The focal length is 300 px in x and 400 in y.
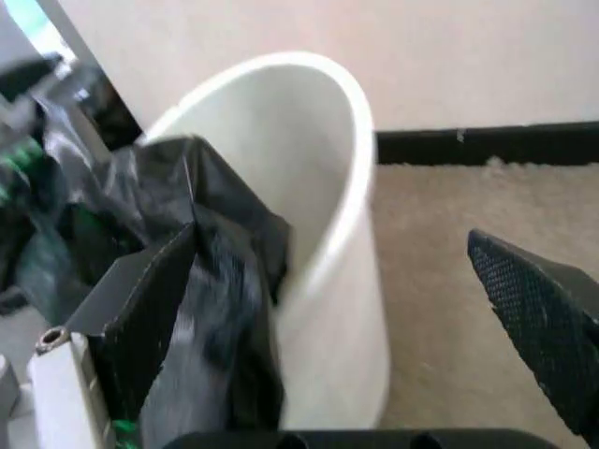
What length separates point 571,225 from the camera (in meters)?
0.383

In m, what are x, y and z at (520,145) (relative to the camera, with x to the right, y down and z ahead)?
(0.325, -0.088, 0.435)

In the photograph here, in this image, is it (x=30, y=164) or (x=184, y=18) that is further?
(x=184, y=18)

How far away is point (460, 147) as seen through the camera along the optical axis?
475mm

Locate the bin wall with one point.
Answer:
[328, 318]

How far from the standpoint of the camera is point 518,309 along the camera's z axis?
3.62 inches

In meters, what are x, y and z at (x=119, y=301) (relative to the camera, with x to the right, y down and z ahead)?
(-0.045, 0.014, 0.076)

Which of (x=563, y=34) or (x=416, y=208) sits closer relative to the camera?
(x=563, y=34)

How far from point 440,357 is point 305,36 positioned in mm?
400

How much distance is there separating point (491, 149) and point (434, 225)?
12.2cm

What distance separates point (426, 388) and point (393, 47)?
0.347 meters

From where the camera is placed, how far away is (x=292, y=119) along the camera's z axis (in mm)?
319

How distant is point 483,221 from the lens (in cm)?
43.3

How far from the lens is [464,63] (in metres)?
0.408

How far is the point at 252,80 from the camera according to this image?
316 millimetres

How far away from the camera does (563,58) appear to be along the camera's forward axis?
14.08 inches

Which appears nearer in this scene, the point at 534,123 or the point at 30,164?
the point at 30,164

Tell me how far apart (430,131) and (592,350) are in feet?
1.534
